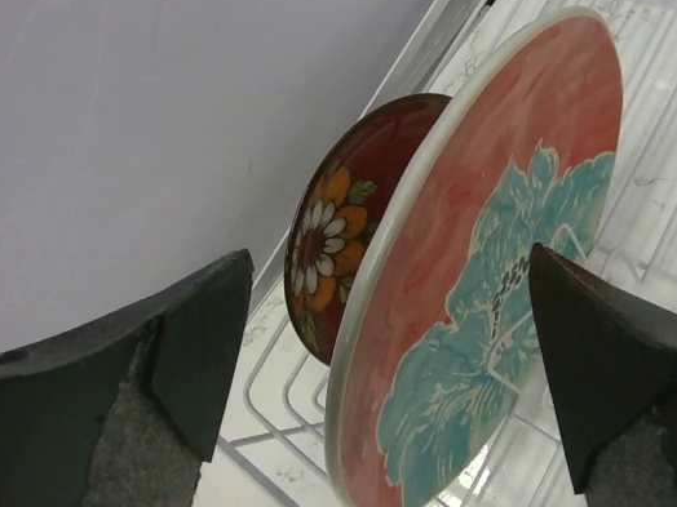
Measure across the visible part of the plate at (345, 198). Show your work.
Real size ≈ 12.1 cm
Edges: (295, 326), (399, 98)
Apparent size = √((399 − 295)² + (326 − 98)²) = 251 px
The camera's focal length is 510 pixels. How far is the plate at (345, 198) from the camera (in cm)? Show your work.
Distance = focal length × real size / apparent size = 510 × 12.1 / 251 = 24.6 cm
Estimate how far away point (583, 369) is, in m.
0.106
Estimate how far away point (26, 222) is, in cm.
27.8
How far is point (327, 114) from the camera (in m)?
0.417
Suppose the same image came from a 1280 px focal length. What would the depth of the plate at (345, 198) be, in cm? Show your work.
Distance = focal length × real size / apparent size = 1280 × 12.1 / 251 = 61.7 cm
